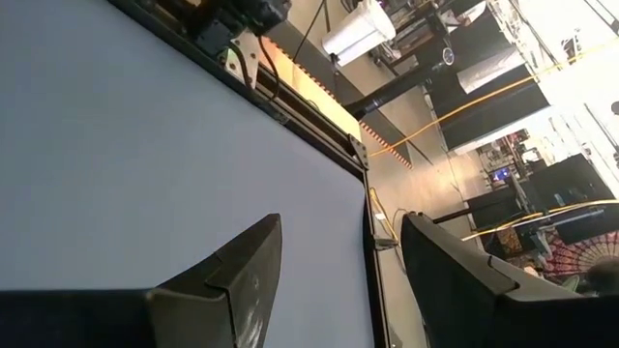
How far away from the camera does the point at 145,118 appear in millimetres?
305

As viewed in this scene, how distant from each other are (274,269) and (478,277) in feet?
0.180

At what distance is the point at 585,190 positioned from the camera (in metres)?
2.282

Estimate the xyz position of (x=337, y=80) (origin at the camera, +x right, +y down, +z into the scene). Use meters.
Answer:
(0.226, -0.940, 3.063)

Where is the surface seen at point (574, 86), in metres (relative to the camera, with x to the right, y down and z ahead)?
(3.408, -1.178, 4.035)

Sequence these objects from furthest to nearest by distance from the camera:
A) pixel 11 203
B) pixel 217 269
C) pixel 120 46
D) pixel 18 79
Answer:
1. pixel 120 46
2. pixel 18 79
3. pixel 11 203
4. pixel 217 269

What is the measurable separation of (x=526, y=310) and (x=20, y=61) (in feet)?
1.127

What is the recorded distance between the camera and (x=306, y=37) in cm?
287.3

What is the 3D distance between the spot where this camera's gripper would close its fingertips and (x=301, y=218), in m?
0.330

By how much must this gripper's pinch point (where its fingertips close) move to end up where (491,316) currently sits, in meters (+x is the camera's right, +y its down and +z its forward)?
(0.024, 0.009, -0.049)

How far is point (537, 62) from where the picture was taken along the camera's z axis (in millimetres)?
4331

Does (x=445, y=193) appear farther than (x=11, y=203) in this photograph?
Yes

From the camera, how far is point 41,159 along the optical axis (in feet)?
0.745

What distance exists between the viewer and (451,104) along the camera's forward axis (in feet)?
17.850

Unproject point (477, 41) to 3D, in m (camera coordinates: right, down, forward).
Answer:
(2.538, -2.104, 4.800)

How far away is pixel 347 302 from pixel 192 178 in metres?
0.280

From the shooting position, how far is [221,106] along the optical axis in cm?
39.4

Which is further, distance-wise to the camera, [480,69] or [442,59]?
[480,69]

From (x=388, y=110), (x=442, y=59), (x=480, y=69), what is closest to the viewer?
(x=442, y=59)

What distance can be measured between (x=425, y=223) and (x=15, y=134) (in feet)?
0.924

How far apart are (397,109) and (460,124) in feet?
5.236

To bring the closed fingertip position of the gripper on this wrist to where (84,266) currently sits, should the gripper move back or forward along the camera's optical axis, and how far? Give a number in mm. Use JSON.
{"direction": "forward", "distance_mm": 114}

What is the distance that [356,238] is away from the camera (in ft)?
1.740

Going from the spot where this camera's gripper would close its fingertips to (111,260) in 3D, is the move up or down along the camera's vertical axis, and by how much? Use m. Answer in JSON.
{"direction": "down", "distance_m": 0.047}

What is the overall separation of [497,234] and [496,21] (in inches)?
135.27

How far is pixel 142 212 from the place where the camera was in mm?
270

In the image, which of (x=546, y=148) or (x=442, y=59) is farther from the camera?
(x=546, y=148)
